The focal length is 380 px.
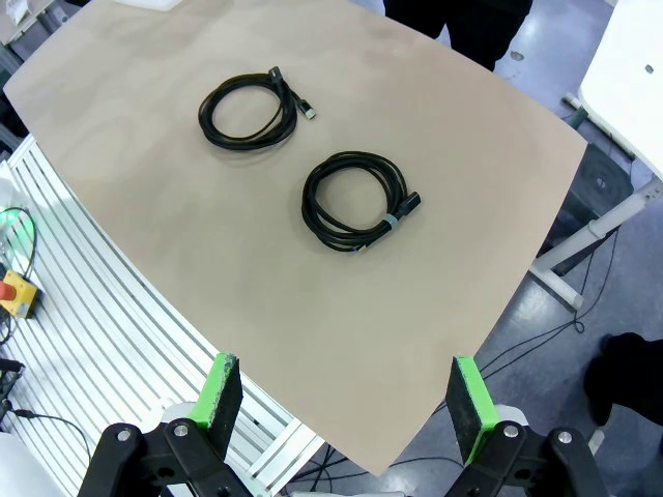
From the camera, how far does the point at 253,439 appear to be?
0.539 meters

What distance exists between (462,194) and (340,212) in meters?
0.168

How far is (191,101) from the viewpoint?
544mm

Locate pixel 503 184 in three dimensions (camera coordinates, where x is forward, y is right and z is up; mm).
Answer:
(484, 239, 104)

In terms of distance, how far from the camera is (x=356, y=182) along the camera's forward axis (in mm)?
490

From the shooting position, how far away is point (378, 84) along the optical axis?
1.764 feet

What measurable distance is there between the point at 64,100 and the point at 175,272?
1.632ft

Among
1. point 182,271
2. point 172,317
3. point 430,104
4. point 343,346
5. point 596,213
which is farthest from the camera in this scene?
point 596,213

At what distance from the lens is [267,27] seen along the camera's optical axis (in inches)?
23.20

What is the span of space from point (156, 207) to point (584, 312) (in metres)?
1.543

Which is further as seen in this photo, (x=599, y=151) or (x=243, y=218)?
(x=599, y=151)

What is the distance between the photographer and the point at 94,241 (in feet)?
2.107

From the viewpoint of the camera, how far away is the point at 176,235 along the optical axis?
47.9cm

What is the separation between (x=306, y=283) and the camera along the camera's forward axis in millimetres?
455

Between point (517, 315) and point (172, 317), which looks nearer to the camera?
point (172, 317)

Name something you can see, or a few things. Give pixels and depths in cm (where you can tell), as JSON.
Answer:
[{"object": "red button", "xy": [4, 291]}, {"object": "white slatted panel", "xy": [93, 311], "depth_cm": 60.5}]

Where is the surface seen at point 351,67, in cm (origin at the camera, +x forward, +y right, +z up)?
(55.0, 2.8, 30.7)

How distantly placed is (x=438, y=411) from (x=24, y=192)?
145.8 centimetres
